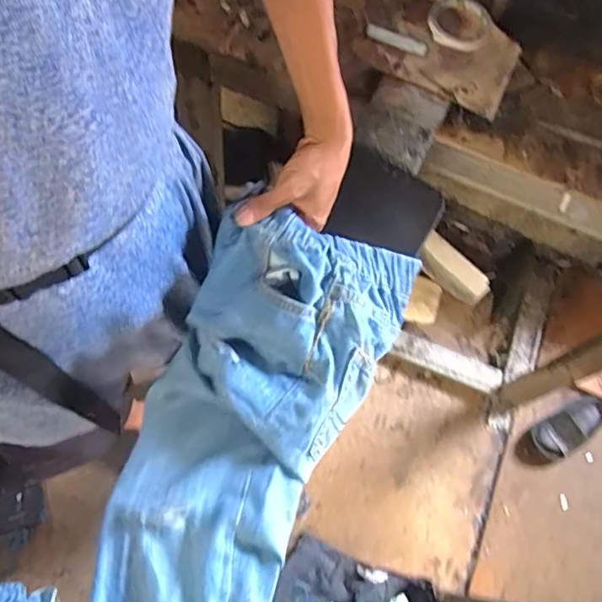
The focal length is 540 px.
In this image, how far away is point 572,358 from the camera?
1.147 meters

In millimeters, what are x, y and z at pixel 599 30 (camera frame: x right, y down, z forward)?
(450, -407, 811)

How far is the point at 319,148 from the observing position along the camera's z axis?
0.517 meters

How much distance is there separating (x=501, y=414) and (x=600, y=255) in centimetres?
52.5

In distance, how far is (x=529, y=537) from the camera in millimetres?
1340

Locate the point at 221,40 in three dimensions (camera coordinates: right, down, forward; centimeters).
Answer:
(-11.5, -37.5, 76.7)

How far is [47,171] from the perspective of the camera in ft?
0.999

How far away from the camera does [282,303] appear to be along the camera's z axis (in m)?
0.498

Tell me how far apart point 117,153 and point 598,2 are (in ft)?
2.718

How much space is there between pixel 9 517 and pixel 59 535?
0.137 m

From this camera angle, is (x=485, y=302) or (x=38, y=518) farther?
(x=485, y=302)

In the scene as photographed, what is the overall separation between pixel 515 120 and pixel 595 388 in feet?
3.139

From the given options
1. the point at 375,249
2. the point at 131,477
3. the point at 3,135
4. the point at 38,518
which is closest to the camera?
the point at 3,135

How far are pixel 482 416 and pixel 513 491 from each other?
0.198m

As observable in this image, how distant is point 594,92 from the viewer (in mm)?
767

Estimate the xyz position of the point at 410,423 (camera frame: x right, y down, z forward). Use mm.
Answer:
(285, 321, 1407)

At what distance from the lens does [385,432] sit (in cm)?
139.7

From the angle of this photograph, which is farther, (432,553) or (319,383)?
(432,553)

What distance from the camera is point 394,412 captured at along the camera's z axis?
1410mm

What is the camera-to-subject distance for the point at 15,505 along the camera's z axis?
1.301 meters

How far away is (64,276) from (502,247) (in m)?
1.363

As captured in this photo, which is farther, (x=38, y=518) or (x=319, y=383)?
(x=38, y=518)

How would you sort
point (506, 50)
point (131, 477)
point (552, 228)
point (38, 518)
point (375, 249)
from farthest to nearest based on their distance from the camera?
1. point (552, 228)
2. point (38, 518)
3. point (506, 50)
4. point (375, 249)
5. point (131, 477)
